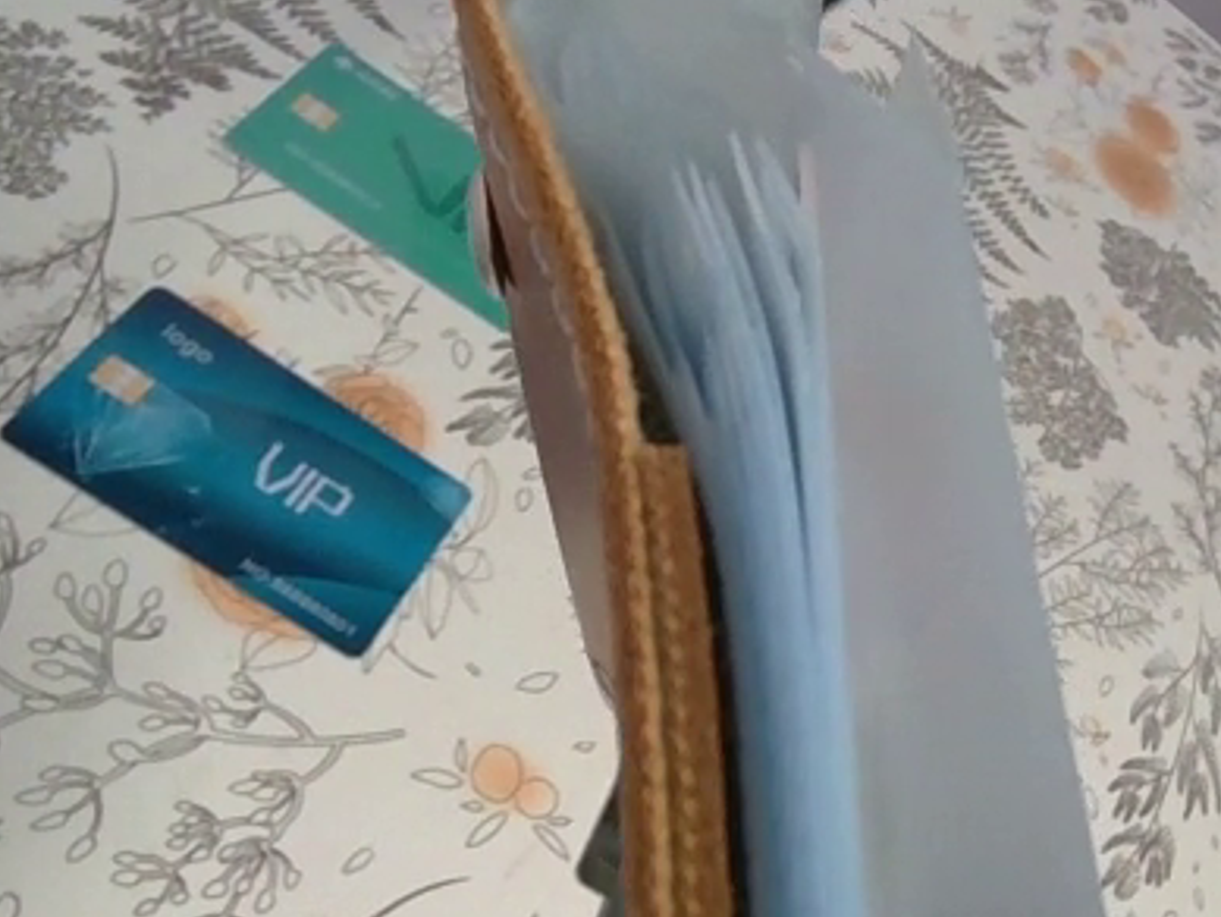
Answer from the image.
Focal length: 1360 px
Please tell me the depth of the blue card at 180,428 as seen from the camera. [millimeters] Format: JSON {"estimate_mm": 292}
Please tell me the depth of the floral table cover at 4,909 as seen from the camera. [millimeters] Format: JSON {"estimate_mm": 233}
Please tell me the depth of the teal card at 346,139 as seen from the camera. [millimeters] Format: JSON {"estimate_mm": 353}
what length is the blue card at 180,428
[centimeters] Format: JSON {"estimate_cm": 8}
